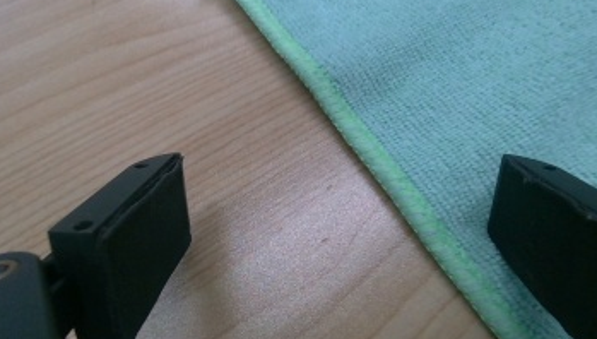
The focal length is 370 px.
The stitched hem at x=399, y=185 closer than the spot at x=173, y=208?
no

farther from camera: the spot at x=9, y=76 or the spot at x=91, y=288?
the spot at x=9, y=76

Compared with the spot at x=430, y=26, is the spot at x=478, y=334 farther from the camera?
no

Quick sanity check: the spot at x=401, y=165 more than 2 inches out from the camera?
yes

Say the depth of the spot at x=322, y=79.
4.9 inches

